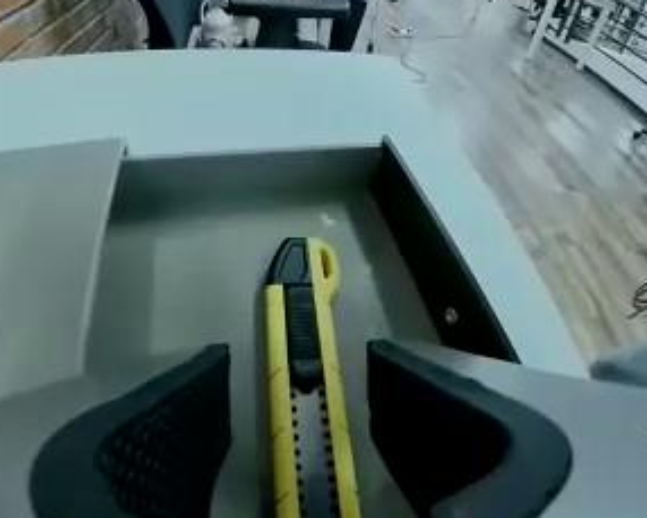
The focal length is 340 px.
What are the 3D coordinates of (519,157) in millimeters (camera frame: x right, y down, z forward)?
(1070, -507, 1668)

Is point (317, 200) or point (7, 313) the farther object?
point (317, 200)

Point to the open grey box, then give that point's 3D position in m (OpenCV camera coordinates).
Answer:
(227, 186), at (-0.050, -0.037, 0.170)

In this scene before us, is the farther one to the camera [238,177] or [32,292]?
[238,177]

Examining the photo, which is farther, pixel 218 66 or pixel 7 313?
pixel 218 66

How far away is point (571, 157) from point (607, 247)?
0.702 metres

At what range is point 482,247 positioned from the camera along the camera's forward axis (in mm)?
194

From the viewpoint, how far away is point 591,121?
213.6cm

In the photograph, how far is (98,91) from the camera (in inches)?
9.42

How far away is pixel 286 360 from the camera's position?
0.415 ft

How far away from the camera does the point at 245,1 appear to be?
1.617 ft

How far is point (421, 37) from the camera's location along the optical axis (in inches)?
99.44

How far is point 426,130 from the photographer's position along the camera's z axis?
0.263m

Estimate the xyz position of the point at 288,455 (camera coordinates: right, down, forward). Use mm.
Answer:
(-10, 65, 109)

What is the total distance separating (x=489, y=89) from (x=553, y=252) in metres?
1.439

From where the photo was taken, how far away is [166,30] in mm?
576

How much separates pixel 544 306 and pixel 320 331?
12.8 centimetres

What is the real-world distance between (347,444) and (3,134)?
316 mm
